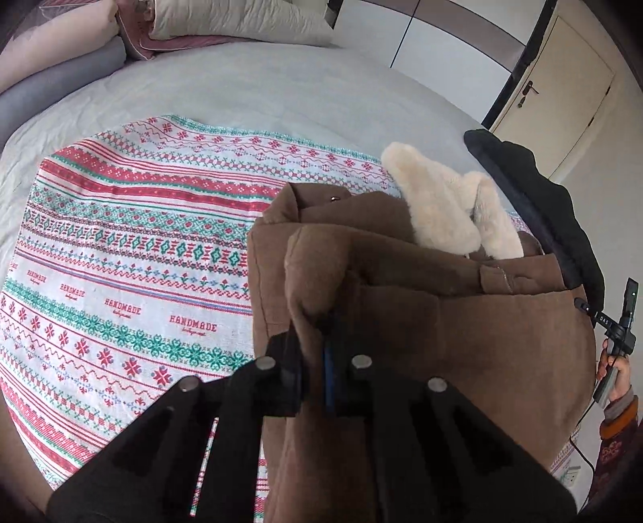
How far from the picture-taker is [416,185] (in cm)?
25.8

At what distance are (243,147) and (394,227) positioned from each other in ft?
0.75

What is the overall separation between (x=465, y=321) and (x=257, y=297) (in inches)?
6.84

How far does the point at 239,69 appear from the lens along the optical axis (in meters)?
0.53

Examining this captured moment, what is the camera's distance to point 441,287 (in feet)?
0.66

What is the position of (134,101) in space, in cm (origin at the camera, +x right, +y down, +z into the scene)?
(-39.0, -33.6, 35.6)

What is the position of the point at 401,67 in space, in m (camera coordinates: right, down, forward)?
(0.766, -1.590, 1.557)

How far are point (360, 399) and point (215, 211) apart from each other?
0.24 metres

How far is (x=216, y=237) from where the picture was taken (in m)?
0.23

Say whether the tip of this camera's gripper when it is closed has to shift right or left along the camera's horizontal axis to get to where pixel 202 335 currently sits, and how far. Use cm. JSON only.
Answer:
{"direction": "left", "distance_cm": 9.0}

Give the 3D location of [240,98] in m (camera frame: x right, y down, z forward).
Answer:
(-0.143, -0.314, 0.412)

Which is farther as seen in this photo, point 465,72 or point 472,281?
point 465,72

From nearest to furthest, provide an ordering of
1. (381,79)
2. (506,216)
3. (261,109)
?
(506,216) → (261,109) → (381,79)

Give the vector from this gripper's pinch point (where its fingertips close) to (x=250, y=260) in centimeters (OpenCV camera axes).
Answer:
(-4.8, -3.0, 5.9)

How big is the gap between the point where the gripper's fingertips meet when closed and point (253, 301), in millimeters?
66

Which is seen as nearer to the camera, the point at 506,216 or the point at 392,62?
the point at 506,216

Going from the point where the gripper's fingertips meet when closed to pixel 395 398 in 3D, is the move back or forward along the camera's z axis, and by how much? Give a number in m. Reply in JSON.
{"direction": "back", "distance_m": 0.067}

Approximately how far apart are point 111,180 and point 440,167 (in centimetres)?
47.5

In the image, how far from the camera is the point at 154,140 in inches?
10.85

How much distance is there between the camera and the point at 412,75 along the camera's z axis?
1546 millimetres

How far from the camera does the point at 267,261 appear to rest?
0.18 m

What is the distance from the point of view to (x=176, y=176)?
265mm

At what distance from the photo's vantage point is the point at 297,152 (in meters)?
0.34

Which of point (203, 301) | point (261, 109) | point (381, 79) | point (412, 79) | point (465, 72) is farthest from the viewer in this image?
point (465, 72)

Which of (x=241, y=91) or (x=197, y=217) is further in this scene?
(x=241, y=91)

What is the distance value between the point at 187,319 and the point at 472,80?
223.4 cm

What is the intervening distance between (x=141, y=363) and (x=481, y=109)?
2291 millimetres
